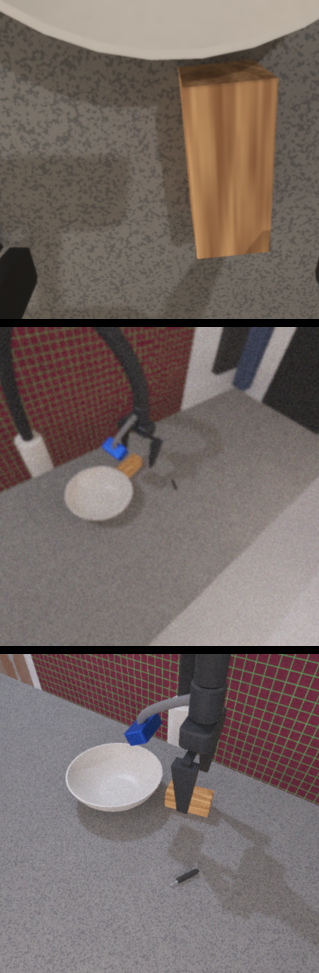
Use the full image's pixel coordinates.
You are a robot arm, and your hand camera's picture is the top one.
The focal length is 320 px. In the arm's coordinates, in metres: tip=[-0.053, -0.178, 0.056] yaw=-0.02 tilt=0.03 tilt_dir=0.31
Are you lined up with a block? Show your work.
Block: pixel (230, 154)
Spot straight below the gripper: (172, 166)
Gap right in the picture ≈ 0.024 m
Gap up in the picture ≈ 0.027 m
Picture right, in the arm's axes = (cos(yaw), sin(yaw)) = (cos(-0.02), sin(-0.02)) = (1.000, -0.020)
Picture up, in the arm's axes = (-sin(yaw), cos(yaw)) = (0.020, 1.000)
Move = gap right × picture right + gap up × picture up = 0.024 × (1.000, -0.020) + 0.027 × (0.020, 1.000) = (0.025, 0.027) m
Target = tip + move = (-0.053, -0.178) + (0.025, 0.027) = (-0.028, -0.151) m
Distance to move = √(0.025² + 0.027²) = 0.037 m
Lined up (within 0.02 m)? 0.037 ≥ 0.02, so no
